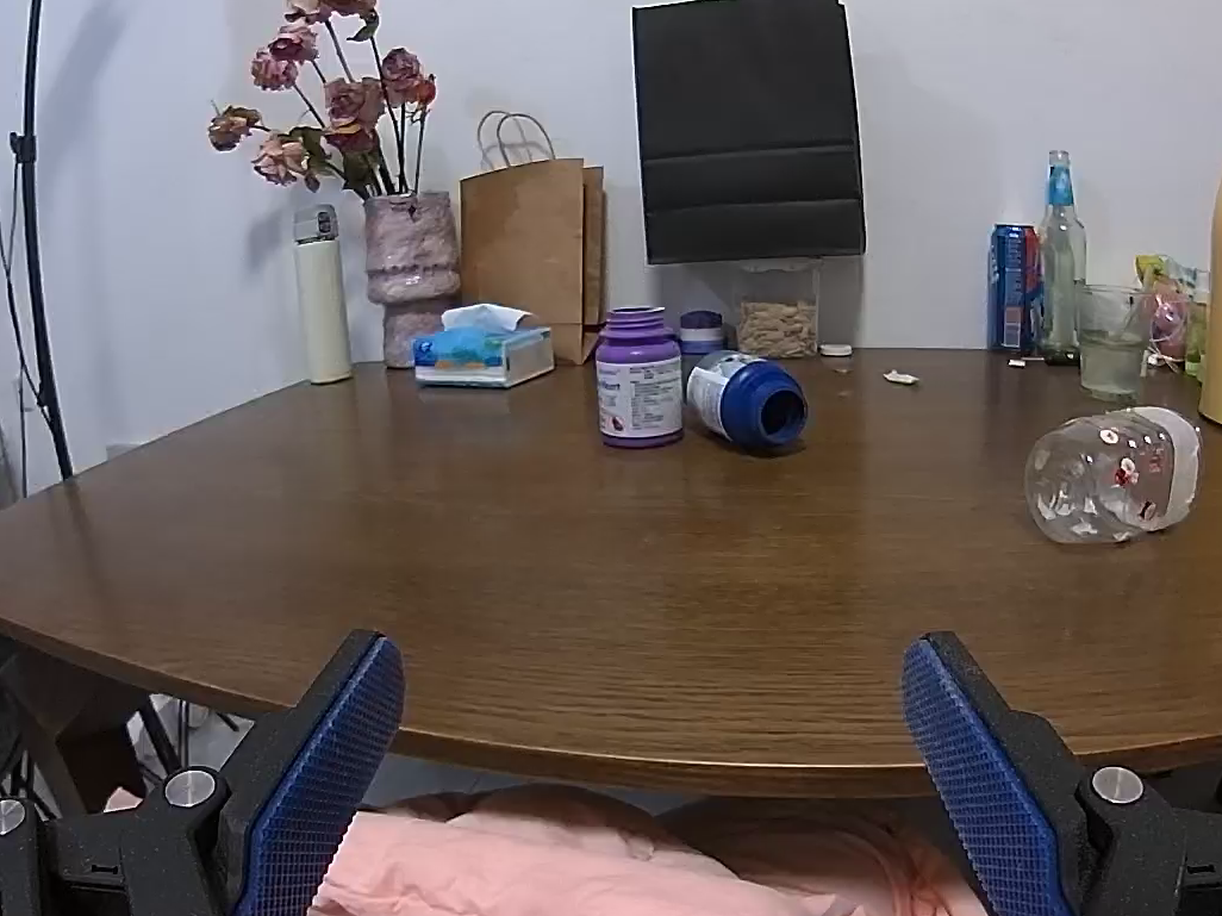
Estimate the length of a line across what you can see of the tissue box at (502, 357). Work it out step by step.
True size ≈ 15.4 cm
Opposite edges: (414, 359), (553, 356)
Size in pixels = √((553 − 414)² + (359 − 356)²) = 139 px
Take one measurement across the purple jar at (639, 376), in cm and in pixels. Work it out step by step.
True size ≈ 5.9 cm
Opposite edges: (597, 379), (681, 375)
Size in pixels = √((681 − 597)² + (379 − 375)²) = 84 px
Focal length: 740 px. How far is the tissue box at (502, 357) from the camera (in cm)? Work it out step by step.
Distance from the camera = focal length × true size ÷ size in pixels = 740 × 15.4 ÷ 139 = 82.0 cm
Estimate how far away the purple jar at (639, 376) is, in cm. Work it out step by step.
Distance from the camera = focal length × true size ÷ size in pixels = 740 × 5.9 ÷ 84 = 52.0 cm
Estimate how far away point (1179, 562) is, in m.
0.276
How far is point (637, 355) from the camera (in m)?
0.518
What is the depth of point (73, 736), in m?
0.349
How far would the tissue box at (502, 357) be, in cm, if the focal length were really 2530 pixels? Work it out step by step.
Distance from the camera = focal length × true size ÷ size in pixels = 2530 × 15.4 ÷ 139 = 280.3 cm
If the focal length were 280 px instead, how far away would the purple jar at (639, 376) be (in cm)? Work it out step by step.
Distance from the camera = focal length × true size ÷ size in pixels = 280 × 5.9 ÷ 84 = 19.7 cm
